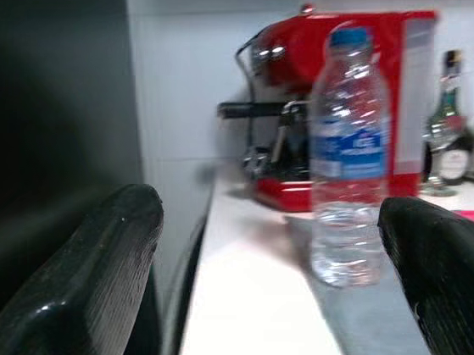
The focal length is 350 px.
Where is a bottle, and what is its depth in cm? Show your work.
Position in the image: (348, 125)
Edges: (349, 28), (349, 285)
Size in the image = 285 - 28 = 257 px
Real size ≈ 20.7 cm
Distance from the camera = focal length * real size / size in the image = 350 * 20.7 / 257 = 28.2 cm
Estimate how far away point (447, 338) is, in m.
0.07
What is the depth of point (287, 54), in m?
0.45
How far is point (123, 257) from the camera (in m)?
0.07
